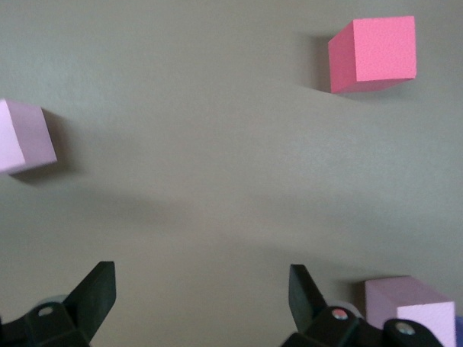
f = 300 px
**For the pink cube at (x=400, y=297) to come late in a sideways sweep across the picture, which side should the sweep start on, right or left? Return JSON.**
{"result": "left"}

**In a per-half count of items, which half's total, left or right, does the pink cube at (x=400, y=297) not add to? Return JSON.**
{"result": "left"}

